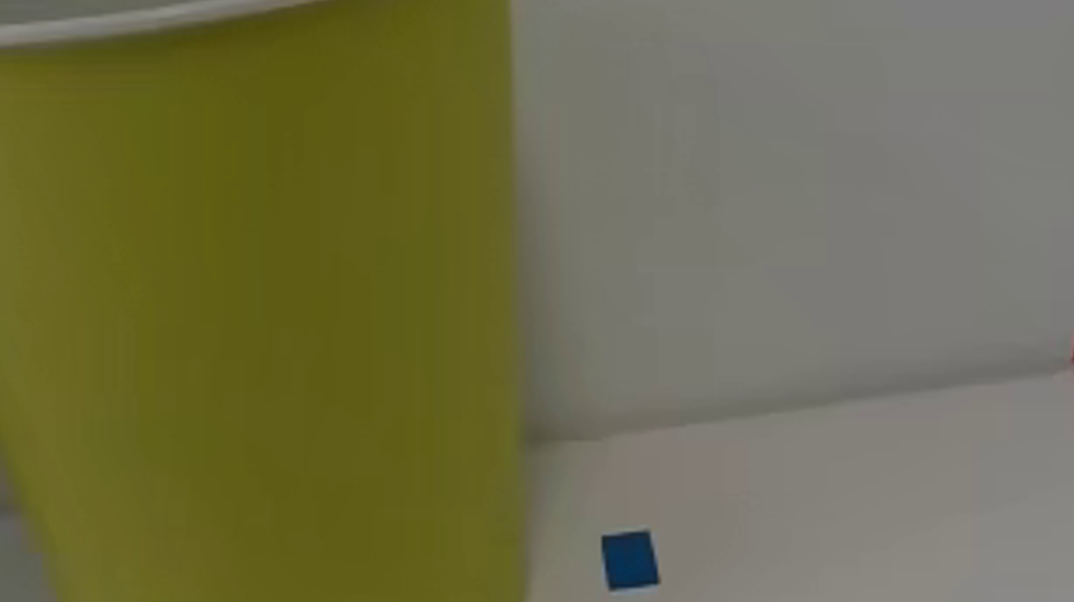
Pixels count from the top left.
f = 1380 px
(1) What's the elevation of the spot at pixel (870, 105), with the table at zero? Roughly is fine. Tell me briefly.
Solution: Its height is 13 centimeters.
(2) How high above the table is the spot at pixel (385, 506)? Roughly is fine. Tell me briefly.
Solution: Its height is 8 centimeters.
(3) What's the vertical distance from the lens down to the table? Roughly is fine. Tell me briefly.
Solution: The camera is at 27 centimeters.
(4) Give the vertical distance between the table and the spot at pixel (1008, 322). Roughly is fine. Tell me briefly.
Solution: Its height is 3 centimeters.
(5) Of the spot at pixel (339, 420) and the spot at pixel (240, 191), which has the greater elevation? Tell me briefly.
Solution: It's the spot at pixel (240, 191).
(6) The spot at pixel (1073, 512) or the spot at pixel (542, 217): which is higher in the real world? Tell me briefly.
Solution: It's the spot at pixel (542, 217).
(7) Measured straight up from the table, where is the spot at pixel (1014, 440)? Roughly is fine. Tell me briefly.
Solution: Its height is 0 centimeters.
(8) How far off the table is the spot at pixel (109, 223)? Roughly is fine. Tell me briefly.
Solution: Its height is 18 centimeters.
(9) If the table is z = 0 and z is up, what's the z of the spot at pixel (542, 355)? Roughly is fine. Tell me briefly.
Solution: It's 4 centimeters up.
